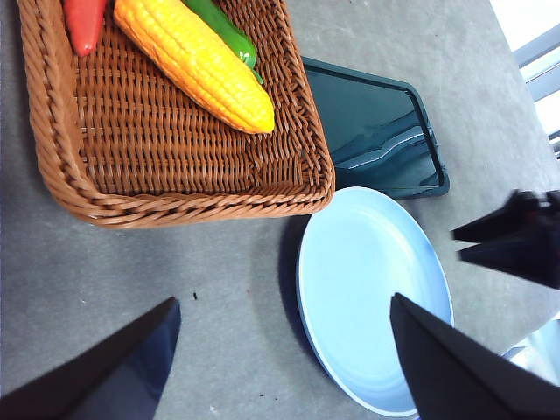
The along-axis distance from the fingertips to the corn works out to 192 millimeters.
Along the tool axis, the red-orange carrot sits beyond the tool tip by 181 millimeters.
The gap from the gripper tips to the basket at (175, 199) is around 121 millimeters.
With respect to the gripper tips, the lateral displacement of the corn is 66 millimeters to the left.
With the gripper as reference, the red-orange carrot sits to the left.
